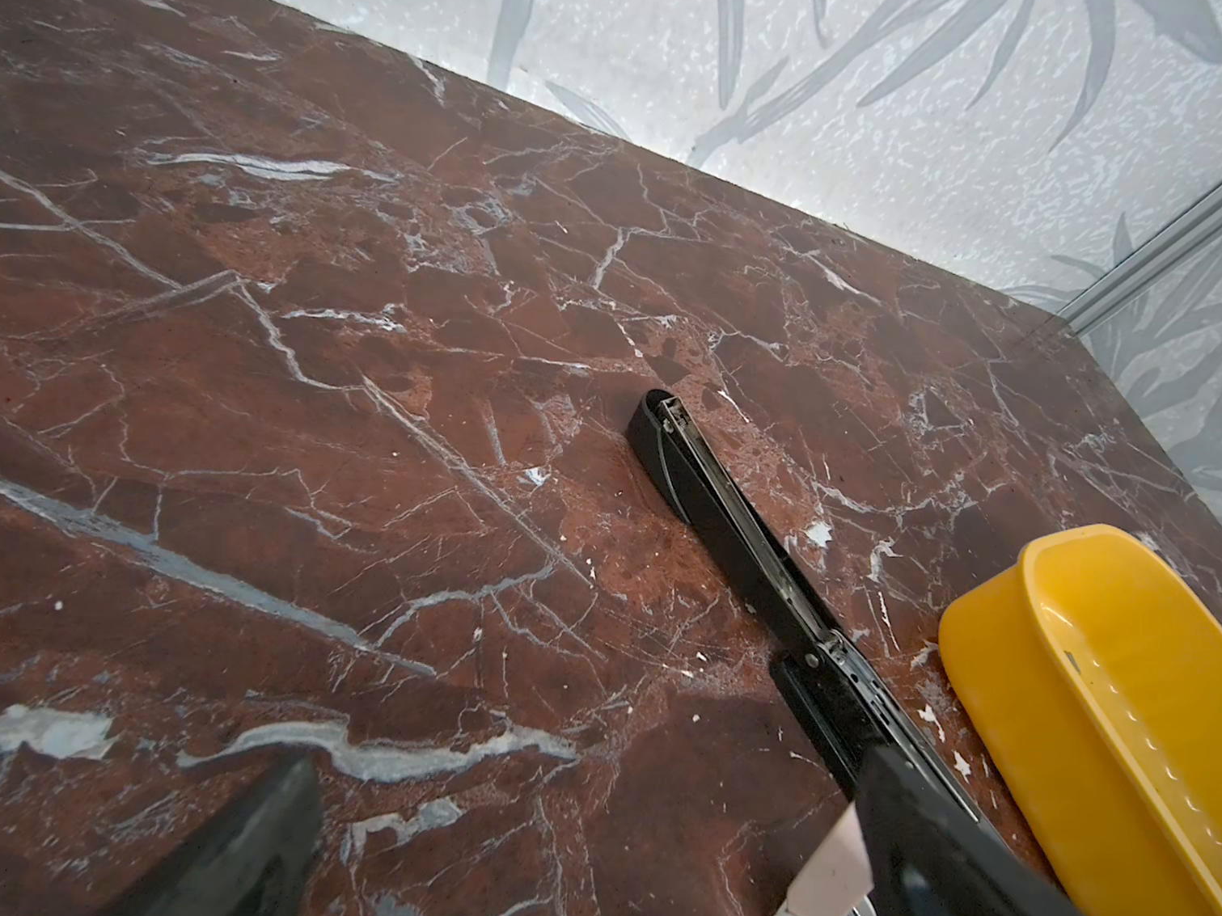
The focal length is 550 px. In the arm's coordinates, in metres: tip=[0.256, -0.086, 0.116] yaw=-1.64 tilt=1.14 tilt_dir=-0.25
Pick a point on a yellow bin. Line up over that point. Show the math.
Yellow bin: at (1195, 815)
Where the gripper would land: (453, 844)
Offset right in the image ≈ 0.428 m
Offset up in the image ≈ 0.023 m
Image right, in the arm's axes = (cos(yaw), sin(yaw)) = (cos(-1.64), sin(-1.64)) = (-0.069, -0.998)
Image up, in the arm's axes = (-sin(yaw), cos(yaw)) = (0.998, -0.069)
Move = offset right · image right + offset up · image up = 0.428 · (-0.069, -0.998) + 0.023 · (0.998, -0.069) = (-0.007, -0.429) m
Goal = tip + move = (0.256, -0.086) + (-0.007, -0.429) = (0.249, -0.515) m
Length of the move = √((-0.007)² + (-0.429)²) = 0.429 m
Lined up to begin with (within 0.02 m)? 0.429 ≥ 0.02, so no
